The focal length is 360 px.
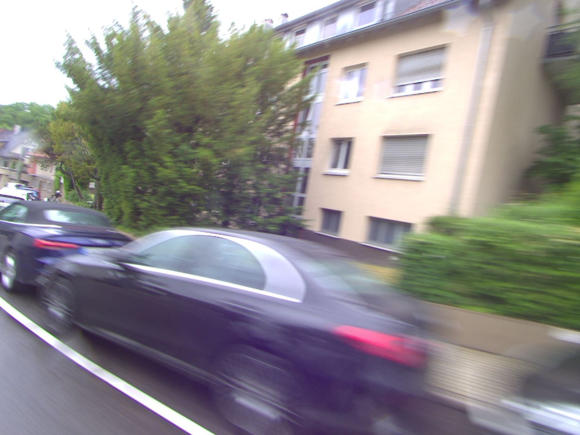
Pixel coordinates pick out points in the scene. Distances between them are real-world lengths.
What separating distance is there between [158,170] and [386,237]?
758 centimetres

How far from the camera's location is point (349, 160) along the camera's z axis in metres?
16.4

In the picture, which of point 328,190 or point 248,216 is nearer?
point 248,216

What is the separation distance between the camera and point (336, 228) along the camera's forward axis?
46.1 feet

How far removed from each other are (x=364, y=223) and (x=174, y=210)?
6542mm

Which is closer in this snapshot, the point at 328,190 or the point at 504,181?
the point at 504,181

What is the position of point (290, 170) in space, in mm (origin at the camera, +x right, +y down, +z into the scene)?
(15, -1737, 13938)

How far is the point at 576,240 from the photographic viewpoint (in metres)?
4.63

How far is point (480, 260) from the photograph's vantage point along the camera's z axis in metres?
5.15

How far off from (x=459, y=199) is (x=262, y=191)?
581cm

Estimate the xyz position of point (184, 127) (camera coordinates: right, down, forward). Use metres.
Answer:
(-2.95, -2.42, 10.05)

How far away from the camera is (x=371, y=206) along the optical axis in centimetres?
1269

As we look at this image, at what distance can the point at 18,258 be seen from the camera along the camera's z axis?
207 inches

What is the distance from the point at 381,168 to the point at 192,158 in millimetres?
6615

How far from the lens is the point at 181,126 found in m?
10.1

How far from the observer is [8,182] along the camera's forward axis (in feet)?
206

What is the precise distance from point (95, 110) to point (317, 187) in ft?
27.3

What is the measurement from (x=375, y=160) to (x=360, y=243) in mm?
2898

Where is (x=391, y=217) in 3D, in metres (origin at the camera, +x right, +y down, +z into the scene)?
(3.41, 0.01, 12.01)

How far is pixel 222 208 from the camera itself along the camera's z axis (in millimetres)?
11632

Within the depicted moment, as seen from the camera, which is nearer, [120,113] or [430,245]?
[430,245]

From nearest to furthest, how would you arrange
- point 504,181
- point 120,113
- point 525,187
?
point 120,113 → point 504,181 → point 525,187

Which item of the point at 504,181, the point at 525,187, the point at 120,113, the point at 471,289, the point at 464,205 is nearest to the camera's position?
the point at 471,289
